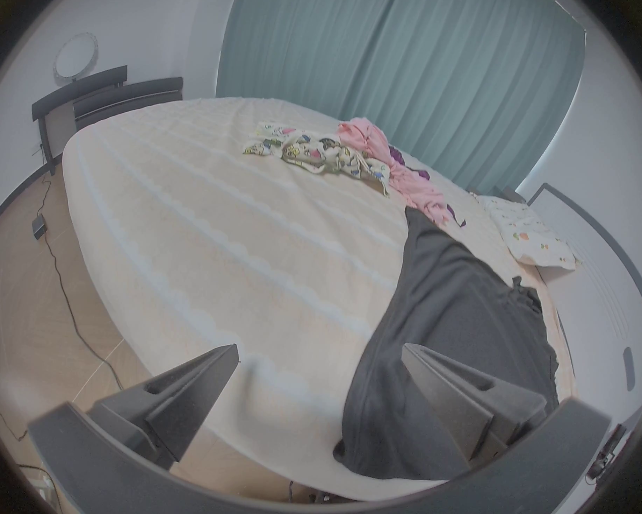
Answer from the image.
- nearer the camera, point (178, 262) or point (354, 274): point (178, 262)
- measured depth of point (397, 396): 0.127 meters
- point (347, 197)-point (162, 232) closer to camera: point (162, 232)
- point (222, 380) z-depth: 0.073 meters
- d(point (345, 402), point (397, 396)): 0.049 meters
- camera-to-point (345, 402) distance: 0.118 meters
